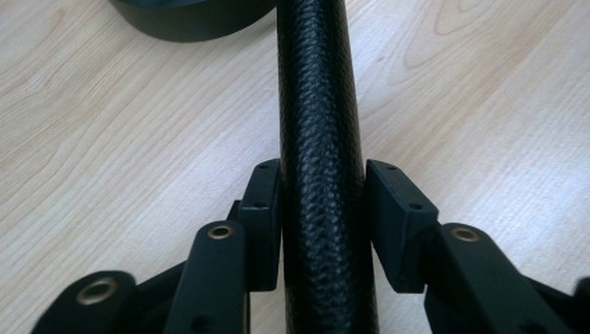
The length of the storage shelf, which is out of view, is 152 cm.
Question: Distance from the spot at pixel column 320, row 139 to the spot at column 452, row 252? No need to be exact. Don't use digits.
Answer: Two inches.

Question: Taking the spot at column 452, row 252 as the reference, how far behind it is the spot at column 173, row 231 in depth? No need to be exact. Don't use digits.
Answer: Four inches.

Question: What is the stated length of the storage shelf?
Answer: The stated length of the storage shelf is 152 cm.

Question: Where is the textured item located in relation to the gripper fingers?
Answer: The textured item is between the two gripper fingers.

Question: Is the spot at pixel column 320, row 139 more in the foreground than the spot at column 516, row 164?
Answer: Yep.

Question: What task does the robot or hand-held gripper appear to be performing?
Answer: The gripper appears to be grasping or releasing an object between its two fingers.

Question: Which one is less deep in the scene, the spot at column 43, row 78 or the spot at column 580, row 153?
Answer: The spot at column 580, row 153.

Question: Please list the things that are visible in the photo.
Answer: Gripper fingers, textured black cylinder, round black object, wood-grain surface.

